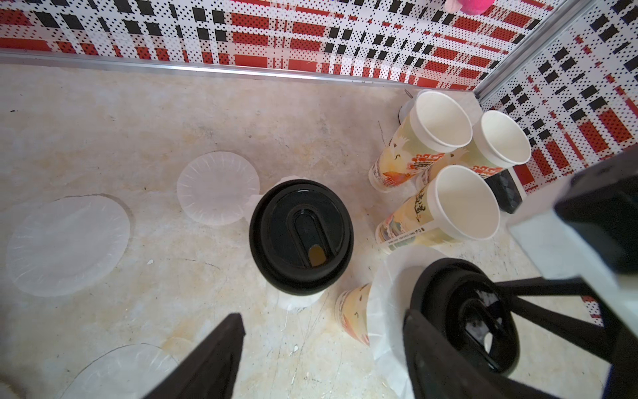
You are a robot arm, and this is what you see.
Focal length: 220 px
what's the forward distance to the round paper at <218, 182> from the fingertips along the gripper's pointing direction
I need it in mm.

Approximately 265 millimeters.

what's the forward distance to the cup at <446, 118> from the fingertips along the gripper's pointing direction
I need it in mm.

Approximately 279 millimeters.

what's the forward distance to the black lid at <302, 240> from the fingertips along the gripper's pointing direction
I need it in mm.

Approximately 79 millimeters.

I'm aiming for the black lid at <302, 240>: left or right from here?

Left!

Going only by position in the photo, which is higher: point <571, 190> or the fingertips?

Point <571, 190> is higher in the photo.

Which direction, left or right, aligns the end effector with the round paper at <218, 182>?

My answer: left.

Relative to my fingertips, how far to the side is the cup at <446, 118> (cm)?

It comes to 18.1 centimeters right.

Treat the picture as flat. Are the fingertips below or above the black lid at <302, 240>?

In the picture, the fingertips are below the black lid at <302, 240>.

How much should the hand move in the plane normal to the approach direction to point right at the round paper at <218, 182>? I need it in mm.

It's 165 millimeters left and 53 millimeters down in the gripper's frame.

